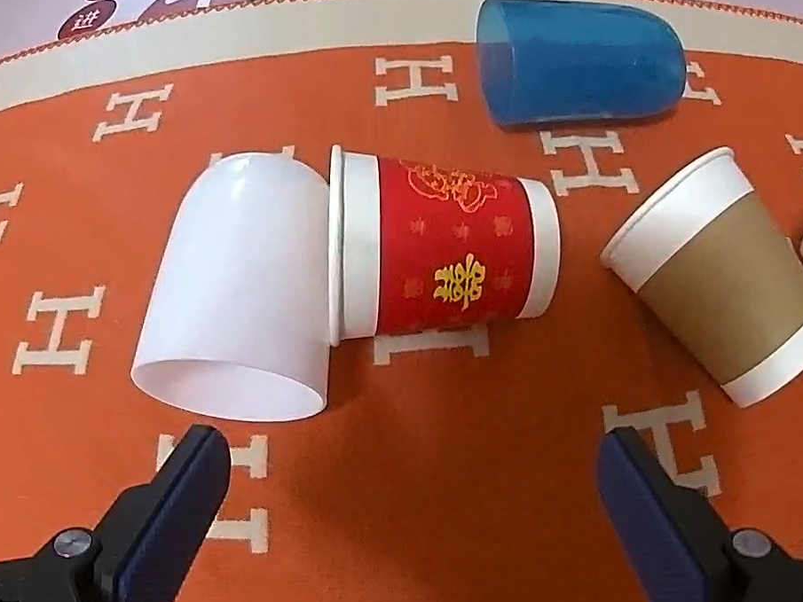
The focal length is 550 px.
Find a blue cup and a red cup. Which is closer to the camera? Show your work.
Blue cup: pixel (550, 58), depth ~ 23.8 cm
Red cup: pixel (431, 246), depth ~ 17.1 cm
Depths: 17.1 < 23.8
Answer: red cup
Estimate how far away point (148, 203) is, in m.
0.253
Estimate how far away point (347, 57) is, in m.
0.312
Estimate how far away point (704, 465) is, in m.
0.185
